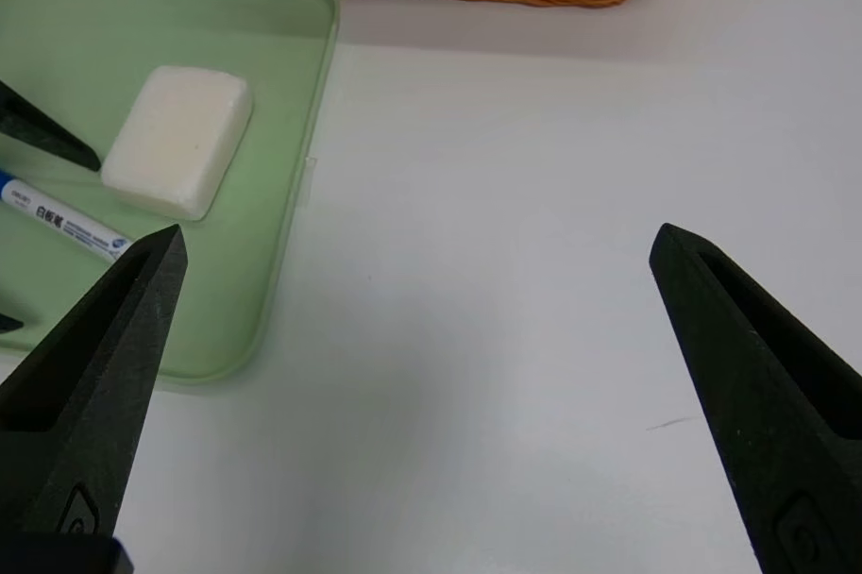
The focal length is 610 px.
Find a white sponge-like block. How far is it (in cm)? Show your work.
Pixel: (189, 117)
Endpoints: (146, 208), (209, 69)
Apparent span = sqrt((209 - 146)**2 + (208 - 69)**2) = 153 px
Actual span ~ 8.7 cm
Depth = focal length * actual span / apparent span = 610 * 8.7 / 153 = 34.7 cm
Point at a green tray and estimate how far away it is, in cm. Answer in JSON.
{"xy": [71, 27], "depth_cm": 40.8}
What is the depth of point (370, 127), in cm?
35.8
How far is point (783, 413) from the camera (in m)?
0.076
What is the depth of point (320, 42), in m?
0.383
